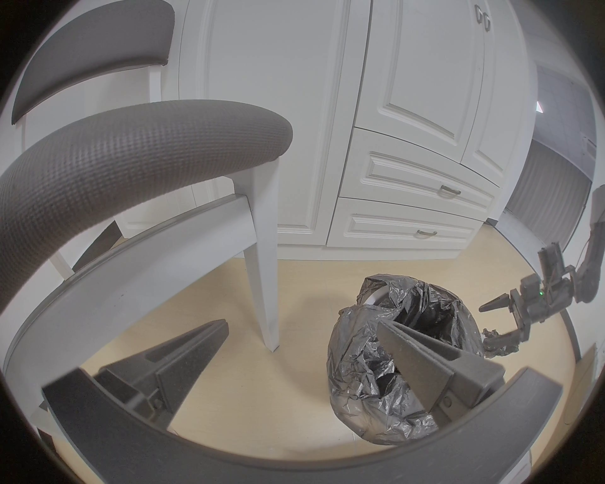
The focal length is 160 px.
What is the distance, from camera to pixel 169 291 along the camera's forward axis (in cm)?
7.6

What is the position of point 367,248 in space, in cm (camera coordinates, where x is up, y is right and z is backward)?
(-2.1, 24.4, -57.9)

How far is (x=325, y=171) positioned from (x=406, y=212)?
0.313m

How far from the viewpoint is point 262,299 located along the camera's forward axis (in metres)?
0.192

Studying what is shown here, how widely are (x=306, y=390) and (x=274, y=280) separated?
1.002ft

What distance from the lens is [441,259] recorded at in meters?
0.679

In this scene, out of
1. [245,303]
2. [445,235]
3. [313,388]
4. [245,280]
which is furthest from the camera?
[445,235]

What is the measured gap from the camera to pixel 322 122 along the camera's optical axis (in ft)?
1.016

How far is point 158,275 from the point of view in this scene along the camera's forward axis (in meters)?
0.068

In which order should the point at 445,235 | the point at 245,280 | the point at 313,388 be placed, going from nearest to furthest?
the point at 313,388, the point at 245,280, the point at 445,235

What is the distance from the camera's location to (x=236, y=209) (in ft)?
0.343

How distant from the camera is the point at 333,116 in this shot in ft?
0.989

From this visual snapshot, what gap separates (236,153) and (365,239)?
542mm

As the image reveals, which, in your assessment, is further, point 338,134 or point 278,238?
point 278,238

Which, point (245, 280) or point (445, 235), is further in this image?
point (445, 235)

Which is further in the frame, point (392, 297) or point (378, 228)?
point (378, 228)

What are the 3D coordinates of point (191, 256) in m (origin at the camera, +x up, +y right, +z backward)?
(-0.008, -0.064, -0.084)

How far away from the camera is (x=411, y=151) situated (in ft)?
1.147

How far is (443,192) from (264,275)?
2.016 ft

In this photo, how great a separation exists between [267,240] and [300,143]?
29.9 centimetres

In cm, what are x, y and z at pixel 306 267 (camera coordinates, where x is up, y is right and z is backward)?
(-8.9, 1.8, -57.5)

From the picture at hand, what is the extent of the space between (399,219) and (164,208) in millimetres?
755

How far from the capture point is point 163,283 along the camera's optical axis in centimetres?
7.2
